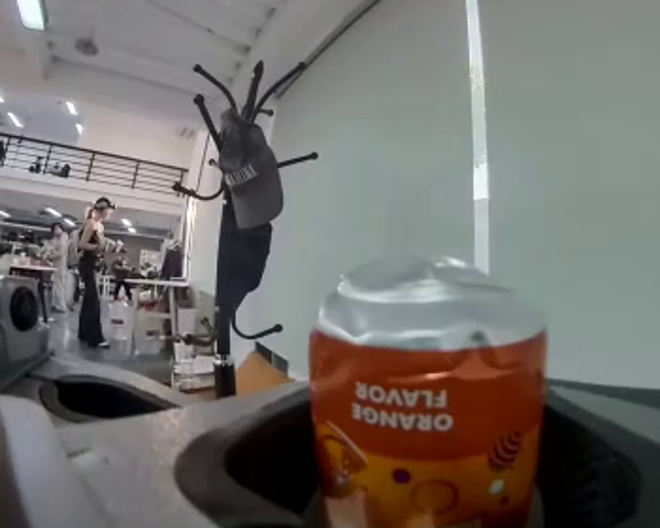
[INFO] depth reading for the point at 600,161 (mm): 358
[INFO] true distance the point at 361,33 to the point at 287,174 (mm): 869
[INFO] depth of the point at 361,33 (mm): 1178
